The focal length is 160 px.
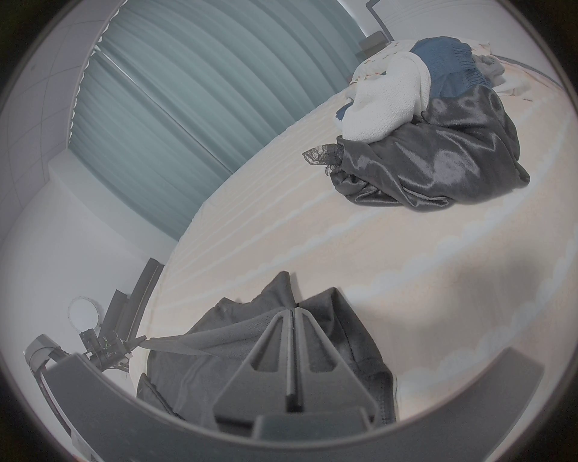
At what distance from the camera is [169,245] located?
6.835 ft

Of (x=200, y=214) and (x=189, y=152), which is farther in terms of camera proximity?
(x=189, y=152)

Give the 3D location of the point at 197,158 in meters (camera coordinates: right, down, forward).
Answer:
(-0.911, -0.727, 1.327)

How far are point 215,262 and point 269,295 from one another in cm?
23.8

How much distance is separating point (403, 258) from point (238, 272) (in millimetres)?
239

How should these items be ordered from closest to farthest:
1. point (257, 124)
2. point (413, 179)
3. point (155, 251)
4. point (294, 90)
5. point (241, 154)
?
1. point (413, 179)
2. point (294, 90)
3. point (257, 124)
4. point (241, 154)
5. point (155, 251)

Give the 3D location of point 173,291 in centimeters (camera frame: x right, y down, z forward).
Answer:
(-41.0, 21.5, 45.7)

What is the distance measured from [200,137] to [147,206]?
52.80 inches

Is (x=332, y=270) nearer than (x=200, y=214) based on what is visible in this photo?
Yes

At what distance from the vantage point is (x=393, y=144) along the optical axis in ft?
0.46

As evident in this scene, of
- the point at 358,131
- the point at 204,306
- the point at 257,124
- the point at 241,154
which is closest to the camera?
the point at 358,131

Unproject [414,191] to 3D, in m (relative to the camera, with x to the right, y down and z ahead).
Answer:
(0.119, -0.037, 0.120)

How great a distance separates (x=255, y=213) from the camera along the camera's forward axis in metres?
0.36

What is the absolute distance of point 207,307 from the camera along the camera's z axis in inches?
10.11

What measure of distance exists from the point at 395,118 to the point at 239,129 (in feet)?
4.61

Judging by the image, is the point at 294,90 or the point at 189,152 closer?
the point at 294,90

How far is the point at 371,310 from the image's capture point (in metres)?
0.11

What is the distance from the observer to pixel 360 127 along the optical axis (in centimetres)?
16.3

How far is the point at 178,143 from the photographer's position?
3.912 ft

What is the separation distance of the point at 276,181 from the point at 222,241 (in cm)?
21.4

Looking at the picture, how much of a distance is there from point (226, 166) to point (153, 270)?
181.7 centimetres

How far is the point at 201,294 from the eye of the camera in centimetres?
30.1

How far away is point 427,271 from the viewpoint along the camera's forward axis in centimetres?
9.4
